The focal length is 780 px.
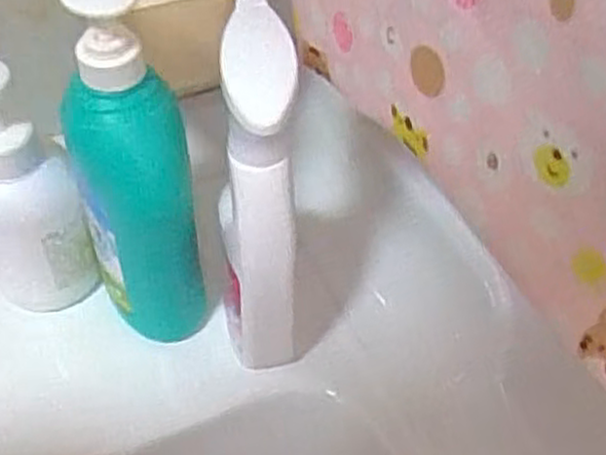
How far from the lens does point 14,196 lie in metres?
0.509

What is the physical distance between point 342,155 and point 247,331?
206 mm

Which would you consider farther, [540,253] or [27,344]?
[27,344]

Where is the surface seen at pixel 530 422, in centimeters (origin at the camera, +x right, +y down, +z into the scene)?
(15.3, 13.1, 53.0)

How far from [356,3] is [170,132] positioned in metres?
0.135

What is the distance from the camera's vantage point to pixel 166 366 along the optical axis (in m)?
0.576

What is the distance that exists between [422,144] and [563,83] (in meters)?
0.100

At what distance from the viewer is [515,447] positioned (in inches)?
20.94

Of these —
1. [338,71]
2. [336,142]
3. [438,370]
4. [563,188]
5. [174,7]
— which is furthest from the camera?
[336,142]

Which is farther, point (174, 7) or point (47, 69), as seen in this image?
point (47, 69)

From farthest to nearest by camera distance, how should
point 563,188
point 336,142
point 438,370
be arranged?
point 336,142, point 438,370, point 563,188

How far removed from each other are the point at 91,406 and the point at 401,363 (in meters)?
0.224

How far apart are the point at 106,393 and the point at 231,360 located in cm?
9.3

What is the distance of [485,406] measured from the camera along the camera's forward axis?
538 millimetres

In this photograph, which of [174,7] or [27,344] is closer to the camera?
[174,7]

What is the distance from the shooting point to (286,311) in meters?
0.539

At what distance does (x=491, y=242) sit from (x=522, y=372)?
24.2 cm

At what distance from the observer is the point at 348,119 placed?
0.670 m

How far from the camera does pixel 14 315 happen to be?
1.961ft

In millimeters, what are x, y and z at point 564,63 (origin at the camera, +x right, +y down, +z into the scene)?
(87, -54, 259)

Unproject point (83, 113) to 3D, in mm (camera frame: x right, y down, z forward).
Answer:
(-124, -64, 438)

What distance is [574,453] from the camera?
1.712 feet

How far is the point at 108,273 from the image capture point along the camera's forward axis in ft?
1.757
